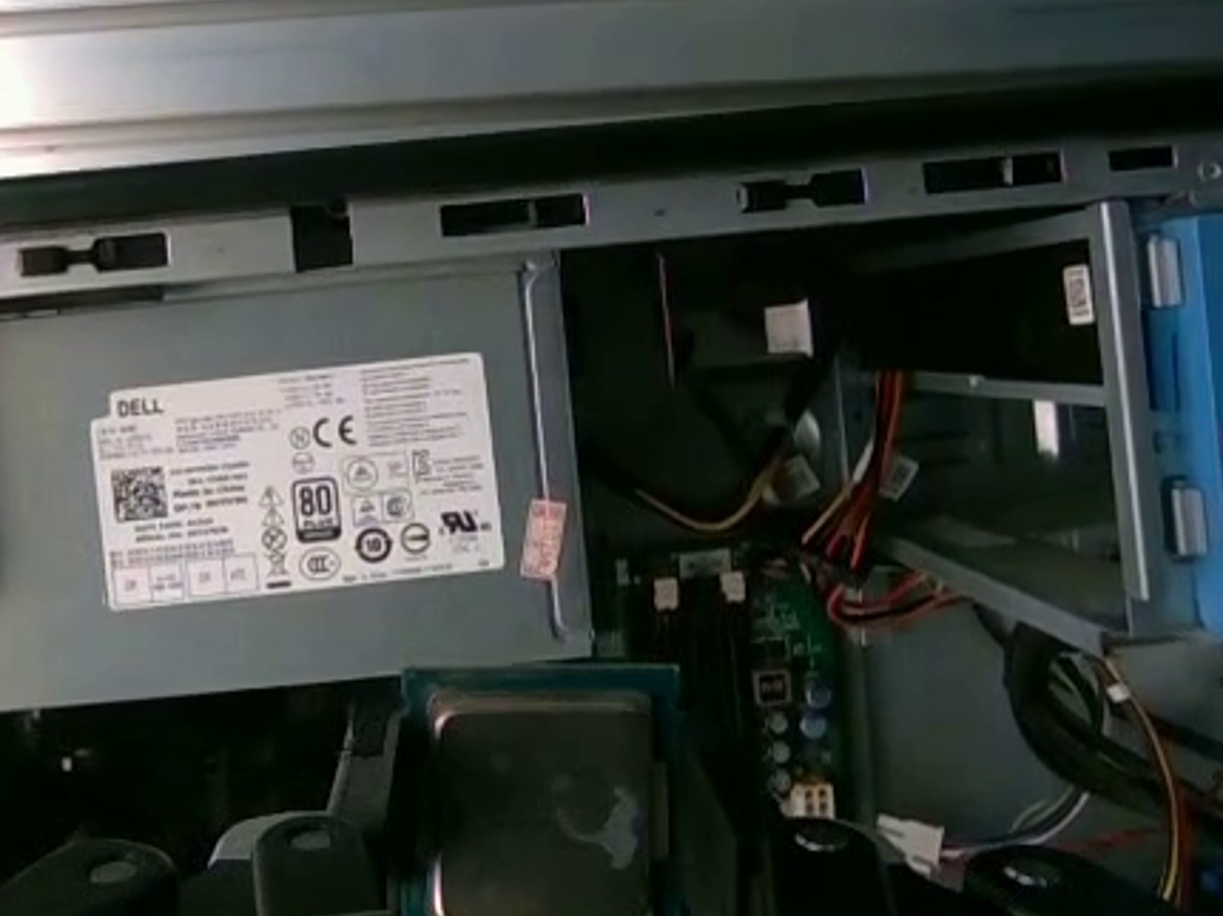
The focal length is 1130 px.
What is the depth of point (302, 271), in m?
0.21
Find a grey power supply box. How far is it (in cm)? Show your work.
Pixel: (260, 485)
Endpoints: (230, 288), (266, 684)
Size in the image = sqrt((266 - 230)**2 + (684 - 288)**2) = 398 px
True size ~ 7.8 cm
Depth = focal length * true size / size in the image = 1130 * 7.8 / 398 = 22.1 cm
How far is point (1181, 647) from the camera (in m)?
0.38
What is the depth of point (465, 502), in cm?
22.0
